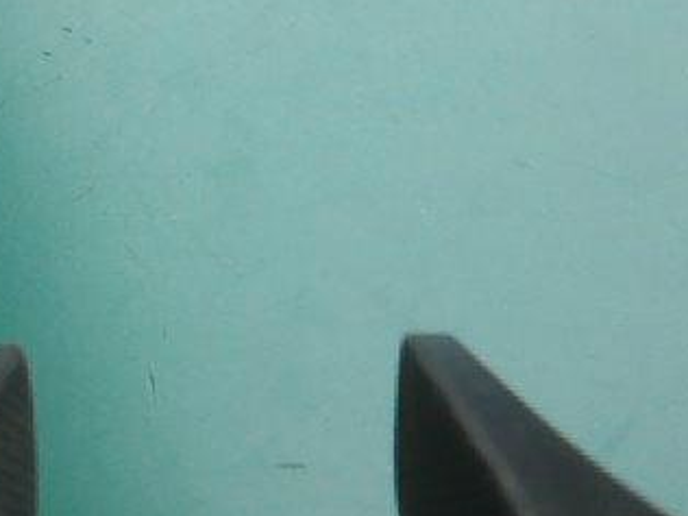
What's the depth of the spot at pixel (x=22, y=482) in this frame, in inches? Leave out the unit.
4.4
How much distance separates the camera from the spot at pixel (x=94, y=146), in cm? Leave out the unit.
38.8
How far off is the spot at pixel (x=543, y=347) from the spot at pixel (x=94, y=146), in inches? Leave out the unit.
6.7
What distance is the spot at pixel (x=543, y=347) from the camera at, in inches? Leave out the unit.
14.4
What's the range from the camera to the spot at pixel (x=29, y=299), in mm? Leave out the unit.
359
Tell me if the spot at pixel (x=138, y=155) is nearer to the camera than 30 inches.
Yes.
